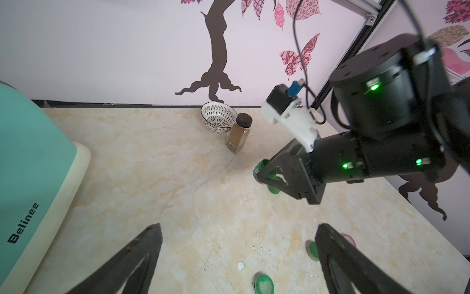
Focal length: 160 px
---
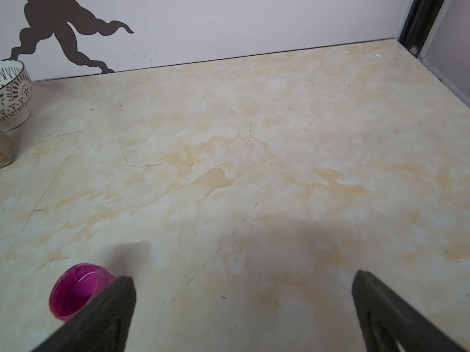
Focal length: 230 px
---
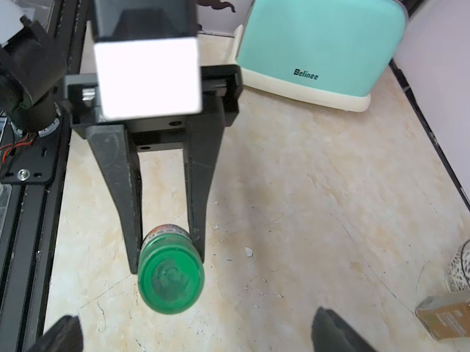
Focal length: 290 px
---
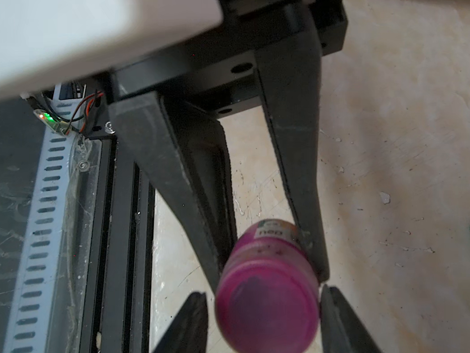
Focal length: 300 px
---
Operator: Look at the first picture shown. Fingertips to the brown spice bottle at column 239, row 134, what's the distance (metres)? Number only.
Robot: 0.345
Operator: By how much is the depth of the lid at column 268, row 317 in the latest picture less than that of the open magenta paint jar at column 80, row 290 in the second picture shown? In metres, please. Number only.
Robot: 0.062
